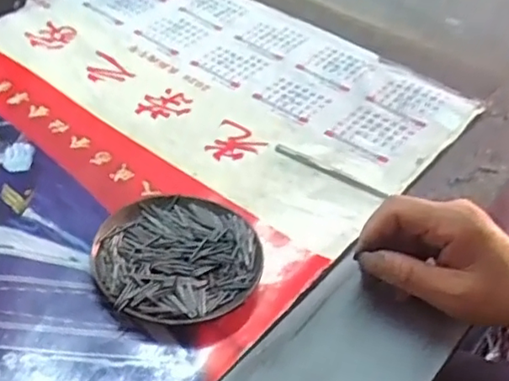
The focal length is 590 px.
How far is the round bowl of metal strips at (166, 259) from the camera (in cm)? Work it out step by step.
Opposite edges: (90, 259), (264, 259)
Physical size ≈ 12.4 cm
Size in pixels = 264 − 90 = 174 px
Distance = focal length × physical size ÷ size in pixels = 590 × 12.4 ÷ 174 = 42.0 cm
